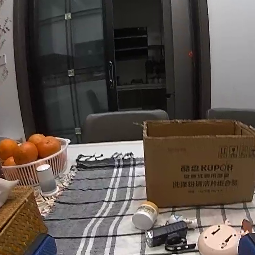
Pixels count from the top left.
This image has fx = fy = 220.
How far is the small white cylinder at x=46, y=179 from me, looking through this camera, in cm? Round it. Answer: ~51cm
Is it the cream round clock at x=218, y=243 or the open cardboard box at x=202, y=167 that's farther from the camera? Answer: the open cardboard box
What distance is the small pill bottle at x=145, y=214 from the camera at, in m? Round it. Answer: ~0.36m
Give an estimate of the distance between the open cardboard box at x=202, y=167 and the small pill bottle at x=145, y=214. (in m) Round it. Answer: ~0.14m
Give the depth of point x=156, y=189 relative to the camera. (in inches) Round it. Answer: ~16in
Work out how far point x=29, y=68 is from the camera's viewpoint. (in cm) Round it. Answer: ~180cm
